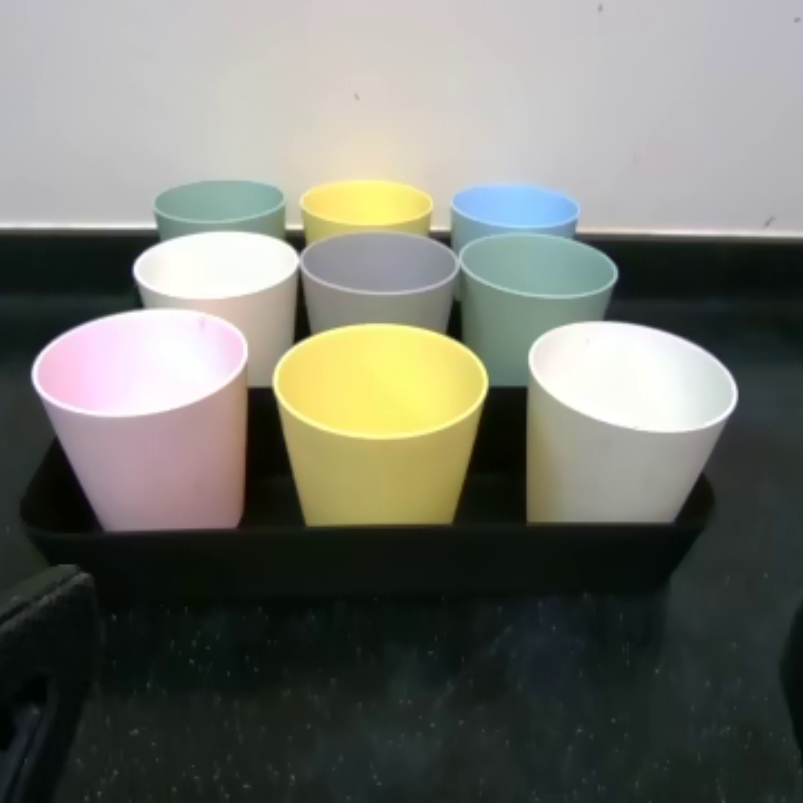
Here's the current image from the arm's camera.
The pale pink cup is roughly 0.067 m across.
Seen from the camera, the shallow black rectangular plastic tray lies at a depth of 0.268 m.
